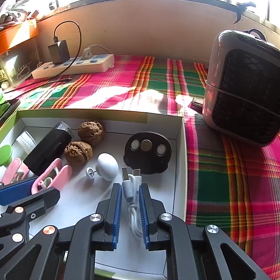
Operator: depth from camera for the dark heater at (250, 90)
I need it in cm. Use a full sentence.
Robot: The dark heater at (250, 90) lies at roughly 12.2cm from the camera.
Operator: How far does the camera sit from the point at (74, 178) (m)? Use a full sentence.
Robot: Looking through the camera, the point at (74, 178) is about 0.142m away.
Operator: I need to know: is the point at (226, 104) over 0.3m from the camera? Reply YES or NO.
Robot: NO
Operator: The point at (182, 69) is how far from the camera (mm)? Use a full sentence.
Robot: From the lens, the point at (182, 69) is about 334mm away.
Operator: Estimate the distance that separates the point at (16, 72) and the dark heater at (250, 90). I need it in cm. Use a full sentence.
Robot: The straight-line distance between the point at (16, 72) and the dark heater at (250, 90) is 63.5cm.
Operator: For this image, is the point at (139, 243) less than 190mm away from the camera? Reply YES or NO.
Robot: YES
